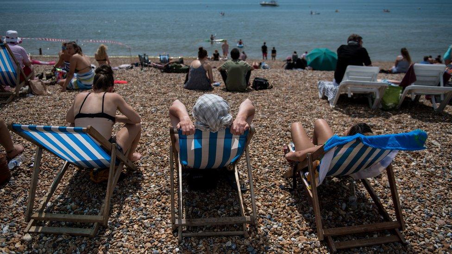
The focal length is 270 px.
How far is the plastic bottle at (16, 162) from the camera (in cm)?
353.8
